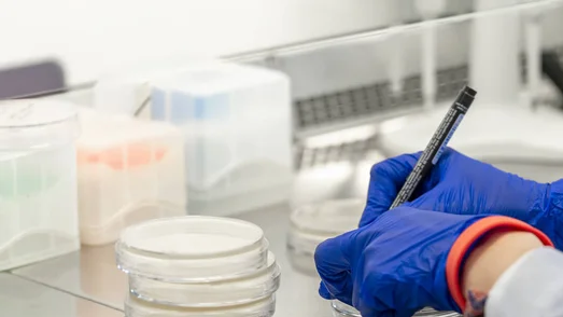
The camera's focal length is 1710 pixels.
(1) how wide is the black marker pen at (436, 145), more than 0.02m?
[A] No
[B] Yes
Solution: [A]
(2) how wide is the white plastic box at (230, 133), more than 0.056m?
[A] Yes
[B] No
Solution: [A]
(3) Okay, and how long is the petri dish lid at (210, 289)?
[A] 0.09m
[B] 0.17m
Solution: [A]
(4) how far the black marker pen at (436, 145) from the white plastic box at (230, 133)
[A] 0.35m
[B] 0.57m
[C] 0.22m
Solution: [C]
